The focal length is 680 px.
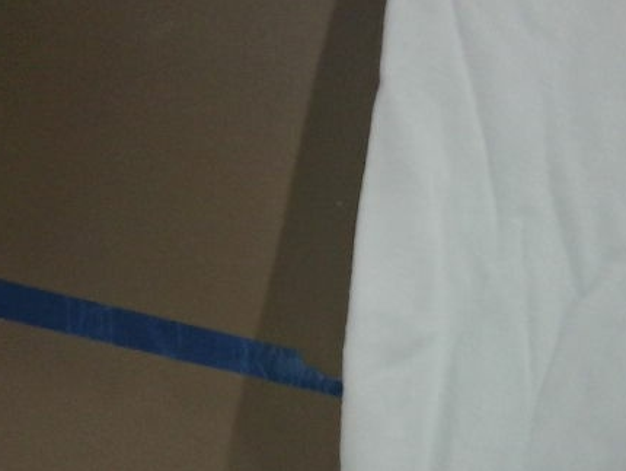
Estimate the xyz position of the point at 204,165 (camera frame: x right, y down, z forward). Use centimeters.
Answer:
(-2.8, -1.8, 17.7)

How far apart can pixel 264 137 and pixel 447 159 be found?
47 mm

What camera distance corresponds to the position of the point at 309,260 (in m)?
0.18

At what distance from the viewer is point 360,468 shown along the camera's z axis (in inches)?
6.08

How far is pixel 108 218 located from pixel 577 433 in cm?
13.5

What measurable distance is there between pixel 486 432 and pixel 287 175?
83 millimetres

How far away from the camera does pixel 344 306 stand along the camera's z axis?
17.9cm

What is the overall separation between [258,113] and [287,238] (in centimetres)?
3.3

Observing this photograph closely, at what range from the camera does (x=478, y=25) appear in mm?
170

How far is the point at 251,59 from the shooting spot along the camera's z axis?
176 mm

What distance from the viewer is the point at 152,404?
0.18m

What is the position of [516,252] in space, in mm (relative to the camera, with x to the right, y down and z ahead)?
(52, 4, 172)

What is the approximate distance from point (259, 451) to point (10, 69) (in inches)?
4.58

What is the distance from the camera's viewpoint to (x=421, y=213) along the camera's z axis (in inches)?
6.56

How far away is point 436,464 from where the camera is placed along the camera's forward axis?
0.16 meters

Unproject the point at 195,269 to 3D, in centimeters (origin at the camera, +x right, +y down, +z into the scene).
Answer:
(-3.0, 0.9, 17.7)

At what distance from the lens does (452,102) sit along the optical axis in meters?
0.17

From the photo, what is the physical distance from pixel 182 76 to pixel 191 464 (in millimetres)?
101
